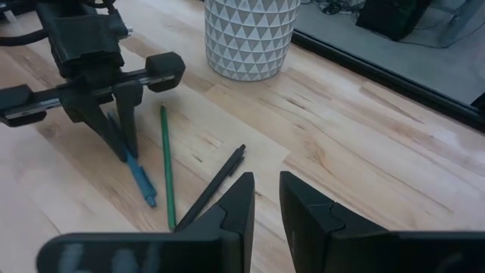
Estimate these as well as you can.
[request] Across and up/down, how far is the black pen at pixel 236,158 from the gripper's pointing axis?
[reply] left: 1.8 centimeters, down: 6.7 centimeters
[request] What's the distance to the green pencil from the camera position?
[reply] approximately 29.1 centimeters
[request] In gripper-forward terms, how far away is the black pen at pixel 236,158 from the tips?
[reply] approximately 15.9 centimeters
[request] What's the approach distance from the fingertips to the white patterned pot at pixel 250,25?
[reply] approximately 24.4 centimeters
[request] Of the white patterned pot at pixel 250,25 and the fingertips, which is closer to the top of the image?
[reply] the white patterned pot at pixel 250,25
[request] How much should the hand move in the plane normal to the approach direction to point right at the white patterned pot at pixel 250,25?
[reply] left: 0.2 centimeters, up: 7.9 centimeters
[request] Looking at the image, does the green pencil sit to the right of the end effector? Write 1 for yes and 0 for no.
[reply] 0
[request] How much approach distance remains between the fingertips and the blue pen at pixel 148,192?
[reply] approximately 11.6 centimeters
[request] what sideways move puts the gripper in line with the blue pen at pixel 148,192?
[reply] left: 10.6 centimeters
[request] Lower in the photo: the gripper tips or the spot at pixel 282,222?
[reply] the spot at pixel 282,222
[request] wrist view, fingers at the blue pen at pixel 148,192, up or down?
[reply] down
